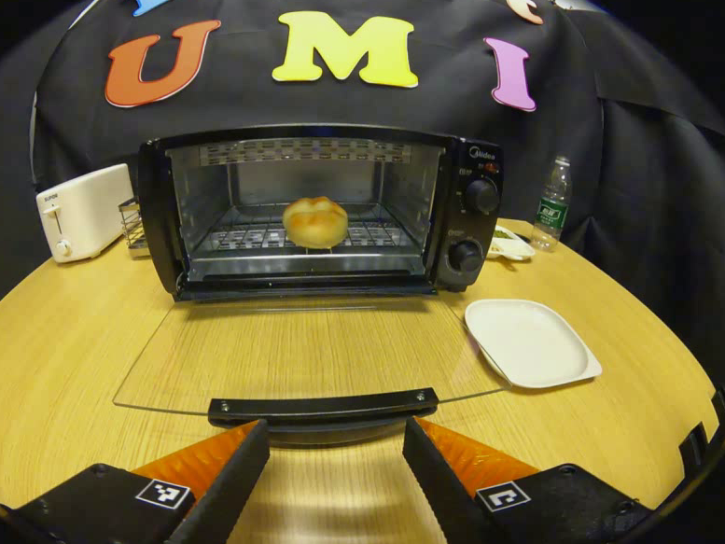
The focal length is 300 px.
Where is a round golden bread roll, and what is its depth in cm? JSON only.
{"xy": [315, 222], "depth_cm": 27.5}
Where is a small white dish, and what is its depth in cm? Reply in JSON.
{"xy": [510, 243], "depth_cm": 42.2}
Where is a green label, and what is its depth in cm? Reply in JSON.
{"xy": [551, 203], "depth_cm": 39.8}
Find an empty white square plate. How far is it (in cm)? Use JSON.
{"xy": [531, 342], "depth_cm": 24.4}
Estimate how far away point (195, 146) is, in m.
0.189
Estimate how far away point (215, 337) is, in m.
0.248
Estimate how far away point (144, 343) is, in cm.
23.1
